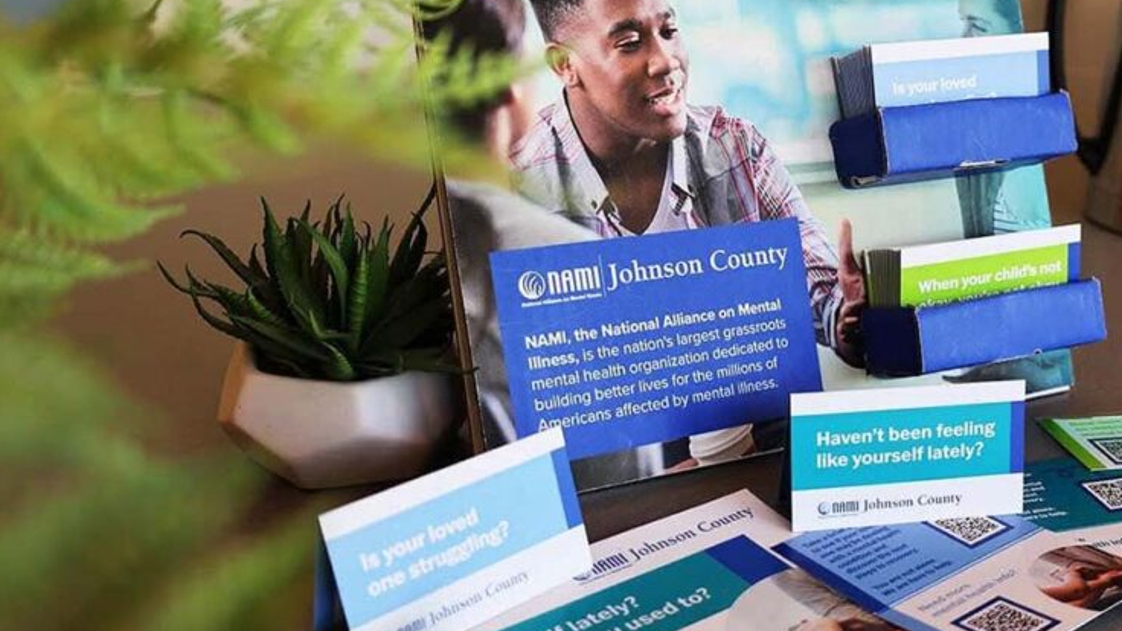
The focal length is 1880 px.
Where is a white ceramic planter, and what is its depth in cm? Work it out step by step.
Location: (337, 422)
Opposite edges: (218, 416), (450, 432)
Size in pixels = √((450 − 218)² + (432 − 416)²) = 233 px
True size ≈ 8.7 cm
Distance = focal length × true size / size in pixels = 1880 × 8.7 / 233 = 70.2 cm
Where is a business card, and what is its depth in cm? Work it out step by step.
Location: (455, 547)
Opposite edges: (342, 610), (573, 482)
Size in pixels = √((573 − 342)² + (610 − 482)²) = 264 px
True size ≈ 8.9 cm
Distance = focal length × true size / size in pixels = 1880 × 8.9 / 264 = 63.4 cm
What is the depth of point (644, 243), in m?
0.735
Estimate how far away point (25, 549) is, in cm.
42.2
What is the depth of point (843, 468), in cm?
70.0
